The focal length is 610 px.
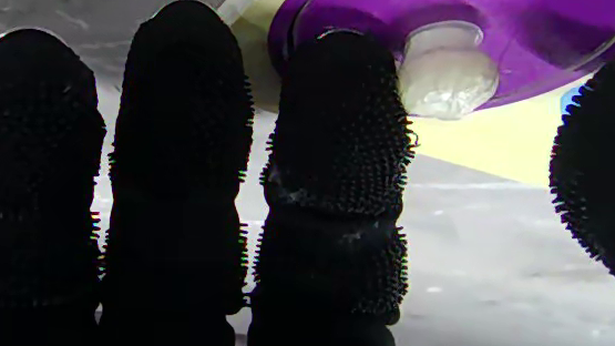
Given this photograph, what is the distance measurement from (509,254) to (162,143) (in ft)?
0.610

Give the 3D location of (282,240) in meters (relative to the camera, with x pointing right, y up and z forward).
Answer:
(-0.004, -0.010, 0.092)

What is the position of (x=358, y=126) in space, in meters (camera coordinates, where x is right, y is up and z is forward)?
(0.006, 0.006, 0.086)

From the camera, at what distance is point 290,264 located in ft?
0.302

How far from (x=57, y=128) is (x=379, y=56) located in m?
0.045

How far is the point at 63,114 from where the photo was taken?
0.235ft

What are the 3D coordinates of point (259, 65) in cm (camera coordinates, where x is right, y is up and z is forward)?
(-0.8, 1.7, 9.9)

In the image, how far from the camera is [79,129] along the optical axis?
7.4 cm

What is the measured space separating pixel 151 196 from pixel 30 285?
20mm

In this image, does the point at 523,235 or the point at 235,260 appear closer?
the point at 235,260

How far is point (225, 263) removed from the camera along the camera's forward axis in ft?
0.282

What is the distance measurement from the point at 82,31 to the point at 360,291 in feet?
0.199

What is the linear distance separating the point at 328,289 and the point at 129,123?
0.122 ft

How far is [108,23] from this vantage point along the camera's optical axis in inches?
3.75

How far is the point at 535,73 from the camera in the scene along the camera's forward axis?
0.106 meters

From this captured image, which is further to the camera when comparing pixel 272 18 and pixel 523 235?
pixel 523 235

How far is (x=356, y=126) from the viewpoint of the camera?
0.283ft

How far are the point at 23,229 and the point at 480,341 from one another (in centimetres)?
40.1

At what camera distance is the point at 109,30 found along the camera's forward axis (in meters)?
0.098

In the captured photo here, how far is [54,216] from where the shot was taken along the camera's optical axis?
0.076m
